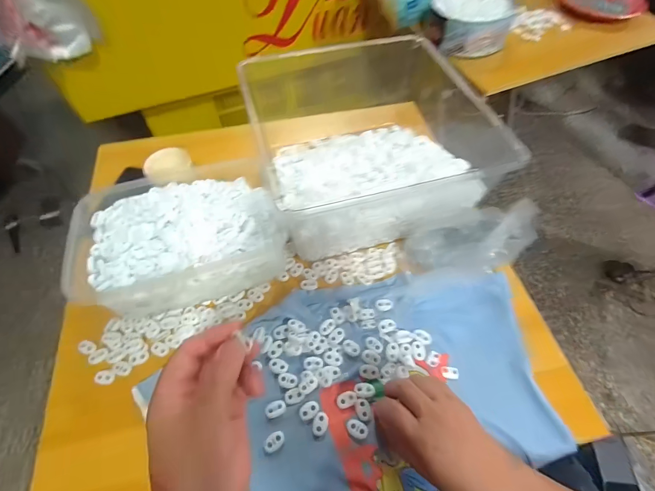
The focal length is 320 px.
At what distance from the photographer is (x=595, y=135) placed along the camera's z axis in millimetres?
1410

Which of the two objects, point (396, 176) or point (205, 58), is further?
point (205, 58)

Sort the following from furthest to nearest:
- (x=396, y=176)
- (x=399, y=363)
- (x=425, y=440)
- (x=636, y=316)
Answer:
(x=636, y=316), (x=396, y=176), (x=399, y=363), (x=425, y=440)

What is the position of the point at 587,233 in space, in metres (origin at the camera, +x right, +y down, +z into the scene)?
(0.914, -0.041, 1.138)

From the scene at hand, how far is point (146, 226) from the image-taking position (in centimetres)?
39.1

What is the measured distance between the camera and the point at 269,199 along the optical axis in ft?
1.45

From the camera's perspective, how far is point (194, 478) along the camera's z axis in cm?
19.4

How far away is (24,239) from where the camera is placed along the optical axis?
3.727 feet

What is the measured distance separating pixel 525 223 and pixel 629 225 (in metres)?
1.10

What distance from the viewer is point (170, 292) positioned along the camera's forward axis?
0.37 metres

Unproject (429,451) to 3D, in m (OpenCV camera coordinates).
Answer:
(0.090, 0.182, 0.286)

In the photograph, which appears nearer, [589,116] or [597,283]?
[597,283]

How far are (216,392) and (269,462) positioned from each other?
0.18 metres

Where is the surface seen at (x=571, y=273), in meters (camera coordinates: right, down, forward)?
(0.765, 0.089, 1.016)

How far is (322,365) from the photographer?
37.8cm

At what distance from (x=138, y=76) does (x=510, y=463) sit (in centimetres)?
119.9

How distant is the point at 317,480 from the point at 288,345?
0.14 meters

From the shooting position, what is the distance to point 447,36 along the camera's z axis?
70.6cm

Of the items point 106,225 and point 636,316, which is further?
point 636,316

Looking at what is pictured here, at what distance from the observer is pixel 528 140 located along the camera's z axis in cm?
143.7

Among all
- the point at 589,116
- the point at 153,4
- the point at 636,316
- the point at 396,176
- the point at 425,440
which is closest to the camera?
the point at 425,440

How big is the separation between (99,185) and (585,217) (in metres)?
1.44

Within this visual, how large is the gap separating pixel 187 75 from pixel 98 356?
36.69 inches
